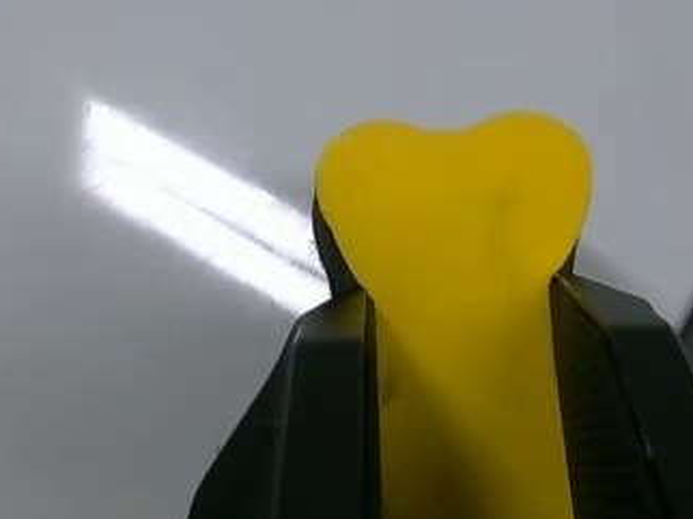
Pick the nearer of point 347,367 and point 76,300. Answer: point 347,367
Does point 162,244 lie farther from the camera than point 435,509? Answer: Yep
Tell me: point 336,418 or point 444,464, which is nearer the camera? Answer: point 336,418
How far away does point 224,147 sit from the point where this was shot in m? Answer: 0.156
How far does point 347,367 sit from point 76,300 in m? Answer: 0.089
